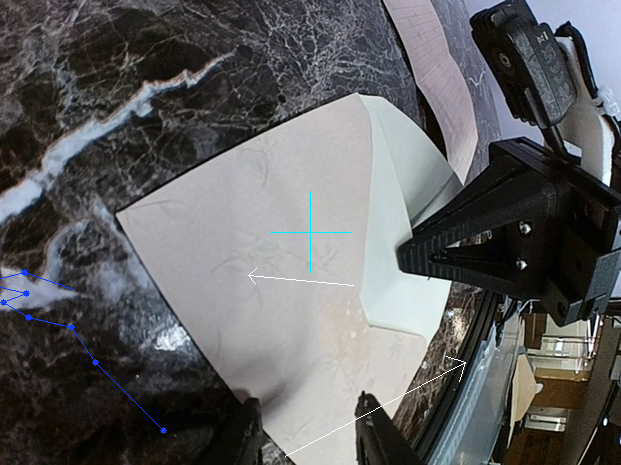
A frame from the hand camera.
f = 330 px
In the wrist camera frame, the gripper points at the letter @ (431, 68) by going up.
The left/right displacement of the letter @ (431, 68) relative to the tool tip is 9.8 cm right.
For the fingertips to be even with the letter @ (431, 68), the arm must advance 19.7 cm.
